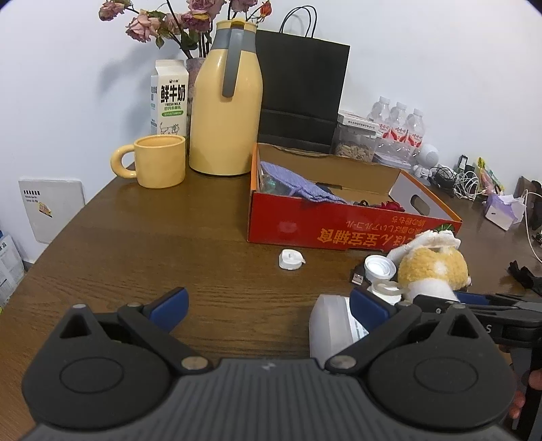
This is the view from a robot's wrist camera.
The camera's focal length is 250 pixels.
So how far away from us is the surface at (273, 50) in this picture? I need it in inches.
19.0 inches.
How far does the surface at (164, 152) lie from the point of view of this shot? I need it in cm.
37.8 centimetres.
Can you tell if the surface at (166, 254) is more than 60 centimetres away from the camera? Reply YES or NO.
NO.
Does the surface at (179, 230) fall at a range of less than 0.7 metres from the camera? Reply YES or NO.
YES.
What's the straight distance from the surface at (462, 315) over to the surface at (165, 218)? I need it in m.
0.345 metres.
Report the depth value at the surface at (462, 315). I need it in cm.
7.3 centimetres.
